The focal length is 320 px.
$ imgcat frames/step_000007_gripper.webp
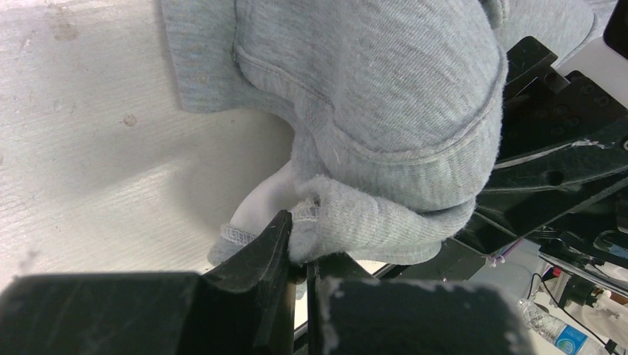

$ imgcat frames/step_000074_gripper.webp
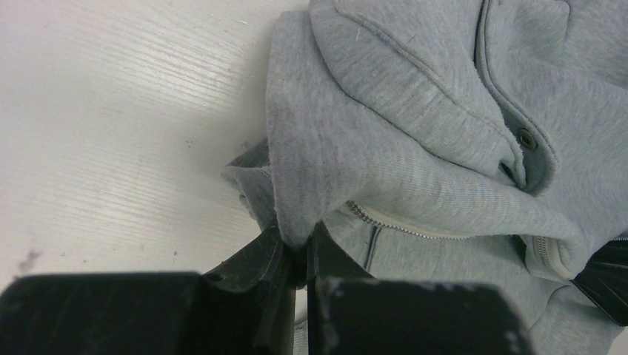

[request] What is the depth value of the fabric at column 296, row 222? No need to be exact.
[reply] 128mm.
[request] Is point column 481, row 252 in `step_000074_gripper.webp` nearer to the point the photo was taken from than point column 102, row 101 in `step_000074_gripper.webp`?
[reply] No.
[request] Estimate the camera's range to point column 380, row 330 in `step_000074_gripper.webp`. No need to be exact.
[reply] 31mm.
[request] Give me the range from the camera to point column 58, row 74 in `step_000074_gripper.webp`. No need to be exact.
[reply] 197mm.
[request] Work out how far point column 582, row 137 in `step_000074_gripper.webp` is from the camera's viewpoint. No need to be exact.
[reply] 292mm.
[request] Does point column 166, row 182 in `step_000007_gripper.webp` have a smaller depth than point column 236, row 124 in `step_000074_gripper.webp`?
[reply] Yes.
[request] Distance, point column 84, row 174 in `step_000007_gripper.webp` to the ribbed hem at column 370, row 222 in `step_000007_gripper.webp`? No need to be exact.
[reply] 155mm.
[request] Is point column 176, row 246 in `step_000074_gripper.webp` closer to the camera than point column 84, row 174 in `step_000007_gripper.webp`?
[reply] No.
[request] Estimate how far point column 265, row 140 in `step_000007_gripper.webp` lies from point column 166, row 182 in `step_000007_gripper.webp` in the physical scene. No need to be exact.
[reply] 71mm.
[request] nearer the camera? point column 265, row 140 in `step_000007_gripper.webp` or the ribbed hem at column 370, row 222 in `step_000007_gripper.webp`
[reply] The ribbed hem at column 370, row 222 in `step_000007_gripper.webp`.
